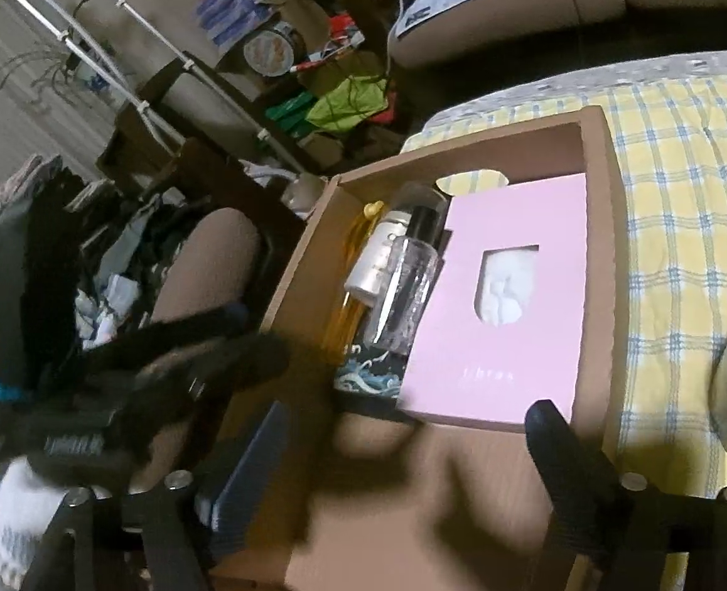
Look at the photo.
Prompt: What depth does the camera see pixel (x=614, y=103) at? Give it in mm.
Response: Estimated at 282mm.

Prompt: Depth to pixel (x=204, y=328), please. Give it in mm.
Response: Pixel (x=204, y=328) sits about 228mm away.

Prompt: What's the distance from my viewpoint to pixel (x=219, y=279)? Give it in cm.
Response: About 74.4cm.

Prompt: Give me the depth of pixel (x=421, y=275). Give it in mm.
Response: Pixel (x=421, y=275) sits about 259mm away.

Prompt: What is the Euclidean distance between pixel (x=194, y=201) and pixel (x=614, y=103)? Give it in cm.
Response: About 84.9cm apart.

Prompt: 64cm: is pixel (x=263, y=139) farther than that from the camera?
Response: Yes

